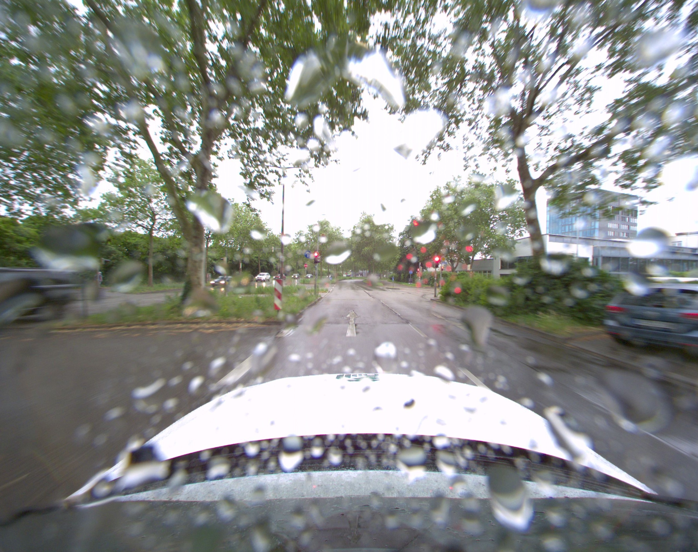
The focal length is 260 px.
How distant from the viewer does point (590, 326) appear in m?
7.74

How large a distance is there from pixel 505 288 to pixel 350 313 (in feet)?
20.5

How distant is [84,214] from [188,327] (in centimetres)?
1880

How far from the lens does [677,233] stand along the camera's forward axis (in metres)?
65.3

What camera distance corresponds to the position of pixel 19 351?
5.56m

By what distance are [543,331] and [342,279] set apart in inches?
2741

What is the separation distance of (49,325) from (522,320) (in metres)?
14.9

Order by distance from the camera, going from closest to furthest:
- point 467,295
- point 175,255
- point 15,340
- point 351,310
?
1. point 15,340
2. point 351,310
3. point 467,295
4. point 175,255

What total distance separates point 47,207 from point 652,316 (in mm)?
28849

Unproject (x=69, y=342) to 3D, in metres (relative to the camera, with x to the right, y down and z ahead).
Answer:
(-6.74, 1.60, 6.20)

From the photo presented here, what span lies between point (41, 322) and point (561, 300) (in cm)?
1776

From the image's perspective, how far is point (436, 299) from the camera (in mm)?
17129

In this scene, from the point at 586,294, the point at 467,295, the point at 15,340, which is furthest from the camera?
the point at 467,295

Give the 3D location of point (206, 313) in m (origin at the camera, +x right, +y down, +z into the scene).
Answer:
(-5.12, 1.35, 9.09)

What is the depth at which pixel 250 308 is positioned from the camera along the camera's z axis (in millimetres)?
9933

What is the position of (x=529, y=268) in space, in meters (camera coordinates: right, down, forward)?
(6.65, -0.21, 9.92)

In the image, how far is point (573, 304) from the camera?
27.1 ft

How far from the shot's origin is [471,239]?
50.4 meters

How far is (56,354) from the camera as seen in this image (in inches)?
208

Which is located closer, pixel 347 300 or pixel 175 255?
pixel 347 300

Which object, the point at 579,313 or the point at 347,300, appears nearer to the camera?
the point at 579,313

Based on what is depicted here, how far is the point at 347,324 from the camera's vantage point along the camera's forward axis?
321 inches

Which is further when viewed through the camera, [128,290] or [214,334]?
[128,290]
